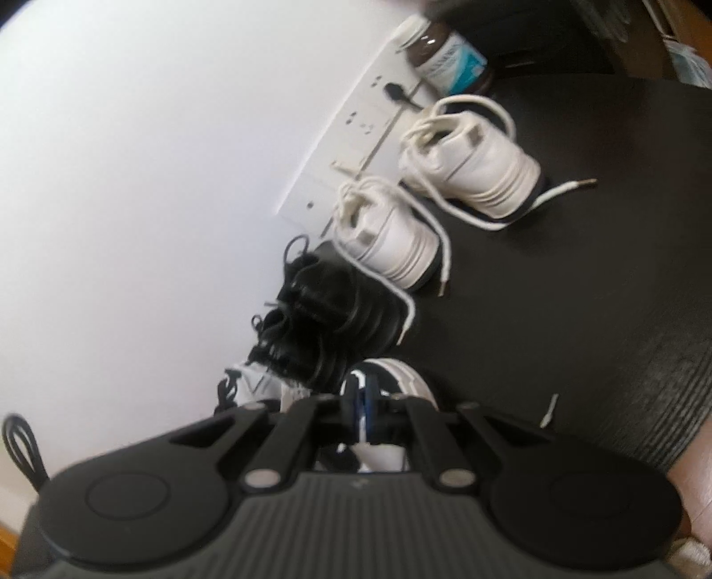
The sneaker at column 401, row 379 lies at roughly 28.7cm from the camera.
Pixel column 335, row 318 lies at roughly 38.2cm from the camera.
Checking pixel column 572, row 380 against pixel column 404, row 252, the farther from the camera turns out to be pixel column 404, row 252.
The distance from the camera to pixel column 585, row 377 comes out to 19.1cm.
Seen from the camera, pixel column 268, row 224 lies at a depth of 54.5cm.
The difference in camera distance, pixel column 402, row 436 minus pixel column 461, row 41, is -27.3cm.
